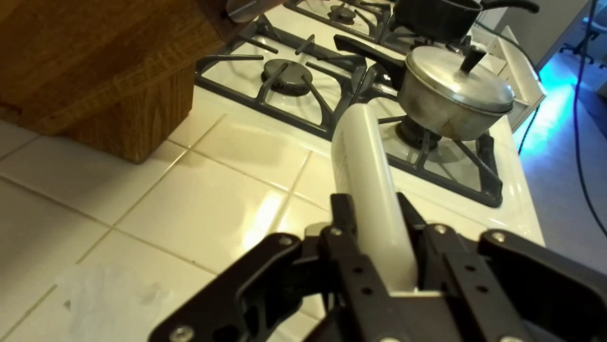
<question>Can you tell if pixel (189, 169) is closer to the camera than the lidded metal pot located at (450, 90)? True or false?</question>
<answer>True.</answer>
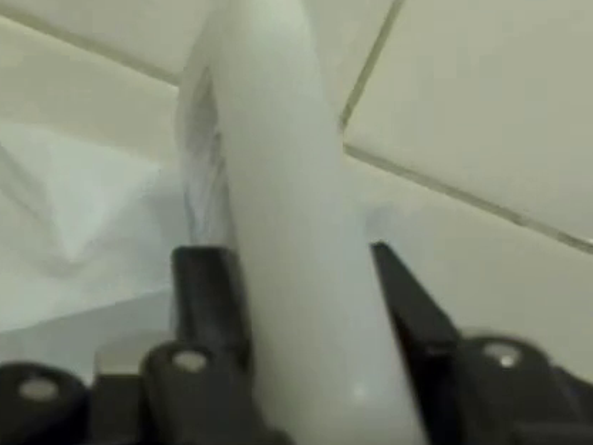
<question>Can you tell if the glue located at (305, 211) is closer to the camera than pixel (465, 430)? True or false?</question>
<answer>False.</answer>
